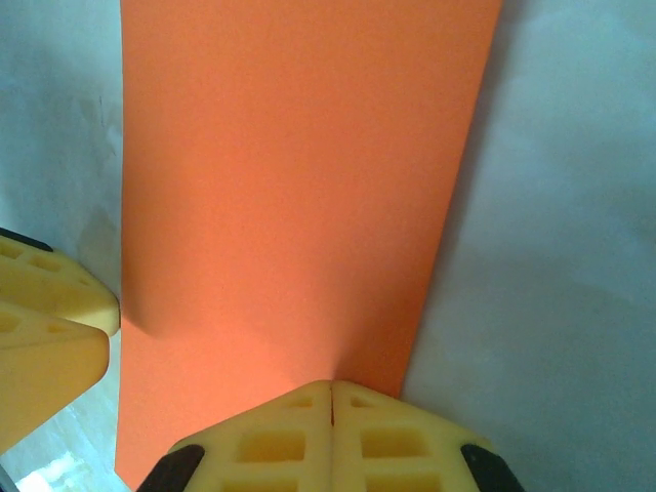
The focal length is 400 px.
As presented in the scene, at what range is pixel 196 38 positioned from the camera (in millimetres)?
93

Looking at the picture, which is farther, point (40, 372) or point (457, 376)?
point (40, 372)

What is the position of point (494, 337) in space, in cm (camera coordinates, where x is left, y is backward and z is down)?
(-2.9, -7.0, 1.5)

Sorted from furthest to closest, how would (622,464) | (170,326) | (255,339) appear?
(170,326), (255,339), (622,464)

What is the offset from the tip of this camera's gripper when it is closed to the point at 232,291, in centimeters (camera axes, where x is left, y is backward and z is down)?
(2.6, -1.2, -2.5)

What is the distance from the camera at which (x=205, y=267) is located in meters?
0.109

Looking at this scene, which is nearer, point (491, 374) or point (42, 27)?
point (491, 374)

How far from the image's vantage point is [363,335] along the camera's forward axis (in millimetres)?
85

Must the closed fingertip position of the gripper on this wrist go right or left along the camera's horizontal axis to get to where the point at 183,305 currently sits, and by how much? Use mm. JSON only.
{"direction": "left", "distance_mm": 43}

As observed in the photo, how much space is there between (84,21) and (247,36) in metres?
0.066

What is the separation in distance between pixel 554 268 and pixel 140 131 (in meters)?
0.107

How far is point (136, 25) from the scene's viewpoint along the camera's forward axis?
0.103 m

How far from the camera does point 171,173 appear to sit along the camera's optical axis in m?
0.108

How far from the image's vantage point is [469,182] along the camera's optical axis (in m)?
0.067

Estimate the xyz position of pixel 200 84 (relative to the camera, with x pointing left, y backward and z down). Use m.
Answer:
(0.030, -0.095, -0.039)

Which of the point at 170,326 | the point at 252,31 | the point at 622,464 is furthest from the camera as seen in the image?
the point at 170,326

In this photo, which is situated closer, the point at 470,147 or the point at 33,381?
the point at 470,147

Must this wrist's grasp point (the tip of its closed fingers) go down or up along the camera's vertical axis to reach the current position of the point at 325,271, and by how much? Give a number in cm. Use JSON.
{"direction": "up", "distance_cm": 3.1}

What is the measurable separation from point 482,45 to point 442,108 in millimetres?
11

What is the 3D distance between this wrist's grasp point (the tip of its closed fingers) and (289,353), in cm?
1.5

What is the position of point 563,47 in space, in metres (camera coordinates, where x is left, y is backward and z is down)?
(-0.033, -0.056, -0.028)

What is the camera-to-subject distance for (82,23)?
116 millimetres

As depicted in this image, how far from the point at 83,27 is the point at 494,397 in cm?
14.4

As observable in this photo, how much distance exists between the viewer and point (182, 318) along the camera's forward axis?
0.394ft

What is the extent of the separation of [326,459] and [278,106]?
6.7cm

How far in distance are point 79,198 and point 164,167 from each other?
0.053m

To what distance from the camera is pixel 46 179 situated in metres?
0.151
